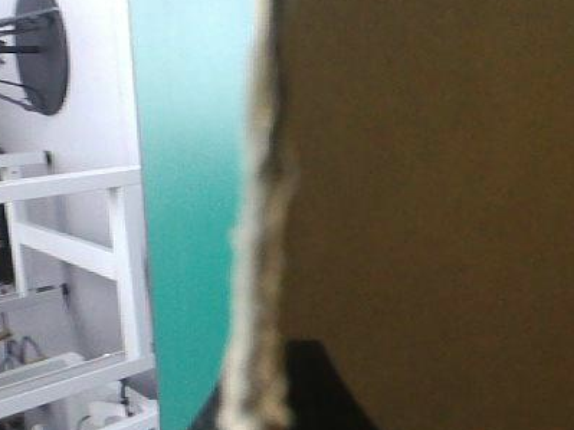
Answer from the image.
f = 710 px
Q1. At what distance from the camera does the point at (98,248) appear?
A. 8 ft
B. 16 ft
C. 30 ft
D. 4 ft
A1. A

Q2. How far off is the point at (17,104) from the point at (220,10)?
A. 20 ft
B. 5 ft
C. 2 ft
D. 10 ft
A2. D

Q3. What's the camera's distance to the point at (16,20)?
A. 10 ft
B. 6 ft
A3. A

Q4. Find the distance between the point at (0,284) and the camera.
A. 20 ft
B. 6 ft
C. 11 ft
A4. C

